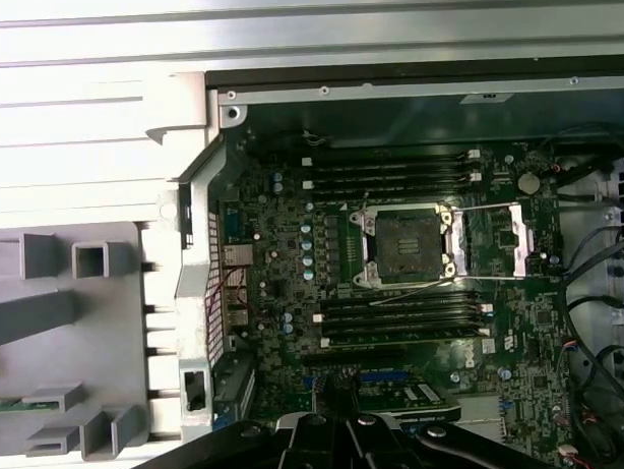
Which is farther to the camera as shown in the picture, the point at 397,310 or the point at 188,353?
the point at 397,310

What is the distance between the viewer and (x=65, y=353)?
366 mm

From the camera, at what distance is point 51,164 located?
37.7 cm

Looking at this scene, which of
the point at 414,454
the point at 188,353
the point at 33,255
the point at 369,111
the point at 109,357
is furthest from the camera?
the point at 109,357

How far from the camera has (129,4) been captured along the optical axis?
38.2 cm

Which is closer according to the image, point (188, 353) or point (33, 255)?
point (188, 353)

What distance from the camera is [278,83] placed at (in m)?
0.214

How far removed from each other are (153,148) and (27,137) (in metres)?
0.121

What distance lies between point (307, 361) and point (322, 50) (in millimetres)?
290

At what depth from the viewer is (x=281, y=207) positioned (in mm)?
362

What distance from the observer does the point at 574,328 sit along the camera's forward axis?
0.381 m

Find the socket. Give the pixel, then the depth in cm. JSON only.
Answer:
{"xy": [411, 244], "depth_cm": 36.3}

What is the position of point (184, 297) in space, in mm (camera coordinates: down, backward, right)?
(33, -208, -66)

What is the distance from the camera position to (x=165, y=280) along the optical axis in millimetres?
377

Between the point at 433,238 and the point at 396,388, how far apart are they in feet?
0.435

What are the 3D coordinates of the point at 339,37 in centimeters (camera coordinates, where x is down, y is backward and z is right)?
(-18.9, -38.6, 2.7)

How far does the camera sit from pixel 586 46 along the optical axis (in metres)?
0.389

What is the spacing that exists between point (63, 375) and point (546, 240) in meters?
0.462
